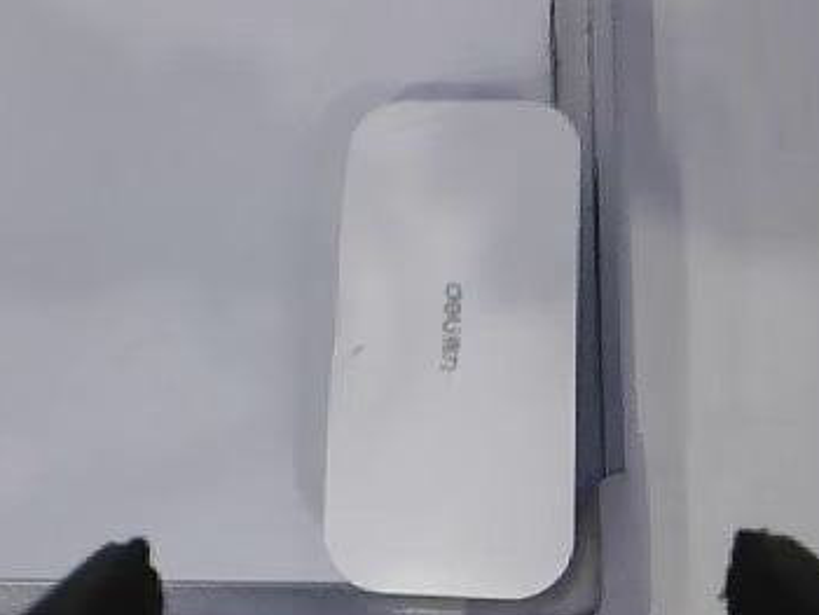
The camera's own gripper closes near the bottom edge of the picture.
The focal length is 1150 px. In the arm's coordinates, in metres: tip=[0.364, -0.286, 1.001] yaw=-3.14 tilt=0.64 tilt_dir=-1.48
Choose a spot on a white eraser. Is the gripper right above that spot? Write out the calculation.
White eraser: pixel (455, 342)
Where the gripper would land: (472, 612)
Offset right in the picture ≈ -0.003 m
Offset up in the picture ≈ 0.067 m
Picture right, in the arm's axes = (cos(yaw), sin(yaw)) = (cos(-3.14), sin(-3.14)) = (-1.000, -0.002)
Picture up, in the arm's axes = (-sin(yaw), cos(yaw)) = (0.002, -1.000)
Move = offset right × picture right + offset up × picture up = -0.003 × (-1.000, -0.002) + 0.067 × (0.002, -1.000) = (0.003, -0.067) m
Target = tip + move = (0.364, -0.286) + (0.003, -0.067) = (0.367, -0.353) m
Length of the move = √(0.003² + (-0.067)²) = 0.067 m
Lined up (within 0.02 m)? 0.067 ≥ 0.02, so no
